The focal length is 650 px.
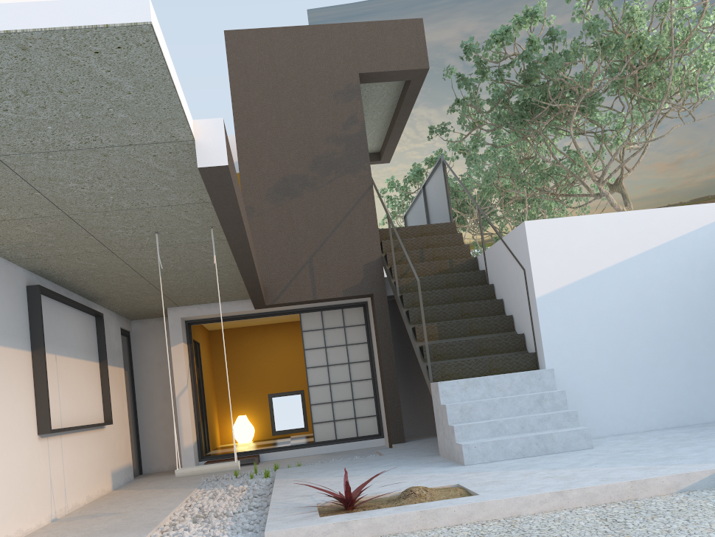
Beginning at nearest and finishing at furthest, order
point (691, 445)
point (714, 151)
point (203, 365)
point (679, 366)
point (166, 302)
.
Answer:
point (691, 445) → point (679, 366) → point (166, 302) → point (203, 365) → point (714, 151)

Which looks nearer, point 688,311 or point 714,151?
point 688,311

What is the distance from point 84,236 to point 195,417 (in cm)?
443

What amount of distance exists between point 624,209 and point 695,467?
5648 mm

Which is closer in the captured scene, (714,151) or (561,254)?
(561,254)

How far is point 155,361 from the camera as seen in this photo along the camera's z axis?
922cm

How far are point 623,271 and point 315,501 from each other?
13.4ft

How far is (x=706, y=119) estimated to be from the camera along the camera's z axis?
1919 cm

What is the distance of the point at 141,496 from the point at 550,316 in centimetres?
453

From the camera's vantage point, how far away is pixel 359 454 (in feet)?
26.3

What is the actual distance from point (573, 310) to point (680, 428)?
152cm

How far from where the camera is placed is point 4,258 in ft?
17.1

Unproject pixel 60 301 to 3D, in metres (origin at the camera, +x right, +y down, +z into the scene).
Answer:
(-2.88, 0.32, 6.29)

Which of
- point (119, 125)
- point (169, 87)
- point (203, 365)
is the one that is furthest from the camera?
point (203, 365)

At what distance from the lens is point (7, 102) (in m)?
2.82

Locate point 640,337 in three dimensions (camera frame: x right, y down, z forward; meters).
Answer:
(2.88, 0.70, 6.60)

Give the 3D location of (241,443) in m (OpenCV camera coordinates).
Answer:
(-2.01, 3.02, 11.01)

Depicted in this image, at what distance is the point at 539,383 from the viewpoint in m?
6.24

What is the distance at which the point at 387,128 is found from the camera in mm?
11625

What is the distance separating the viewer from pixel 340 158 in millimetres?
8902

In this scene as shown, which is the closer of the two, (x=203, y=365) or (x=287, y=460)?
(x=287, y=460)

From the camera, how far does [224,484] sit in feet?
21.8

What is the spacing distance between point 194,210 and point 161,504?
2.81 m
